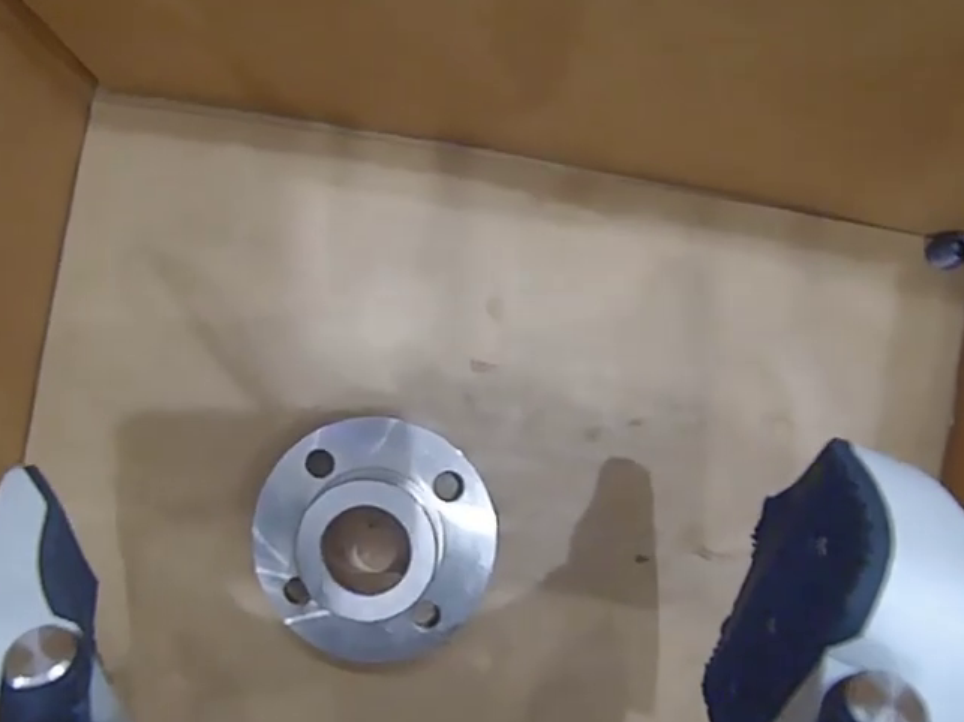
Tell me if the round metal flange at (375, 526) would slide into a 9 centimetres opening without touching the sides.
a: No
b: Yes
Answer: b: Yes
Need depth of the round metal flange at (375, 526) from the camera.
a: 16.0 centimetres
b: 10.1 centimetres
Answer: a: 16.0 centimetres
